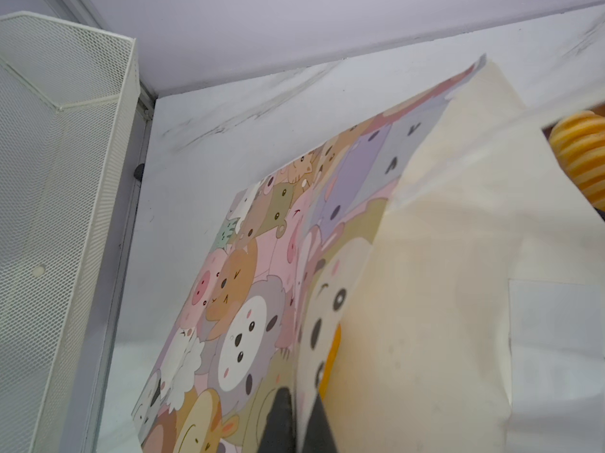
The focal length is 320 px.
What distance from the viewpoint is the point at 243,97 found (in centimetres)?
50.1

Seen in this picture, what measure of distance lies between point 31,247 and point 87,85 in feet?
0.529

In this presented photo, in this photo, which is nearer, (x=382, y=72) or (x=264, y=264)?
(x=264, y=264)

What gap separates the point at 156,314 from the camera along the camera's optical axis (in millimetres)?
393

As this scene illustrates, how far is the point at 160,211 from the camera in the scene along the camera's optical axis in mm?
450

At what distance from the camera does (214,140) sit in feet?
1.572

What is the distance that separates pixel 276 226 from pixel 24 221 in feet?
0.923

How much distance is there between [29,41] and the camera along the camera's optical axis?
0.955 feet

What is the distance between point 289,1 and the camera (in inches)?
17.54

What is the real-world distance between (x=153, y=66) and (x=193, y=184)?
0.219 m

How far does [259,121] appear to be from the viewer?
1.563ft

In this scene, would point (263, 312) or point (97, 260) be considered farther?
point (97, 260)

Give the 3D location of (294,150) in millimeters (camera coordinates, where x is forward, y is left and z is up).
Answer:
(444, 11, 98)

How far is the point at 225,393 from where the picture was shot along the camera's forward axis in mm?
144

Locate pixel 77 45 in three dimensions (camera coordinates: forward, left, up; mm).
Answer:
(296, 208, 157)

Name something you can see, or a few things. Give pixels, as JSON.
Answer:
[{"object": "paper bag", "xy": [436, 319]}]

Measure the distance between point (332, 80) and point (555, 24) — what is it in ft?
1.006

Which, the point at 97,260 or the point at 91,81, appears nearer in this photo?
the point at 97,260
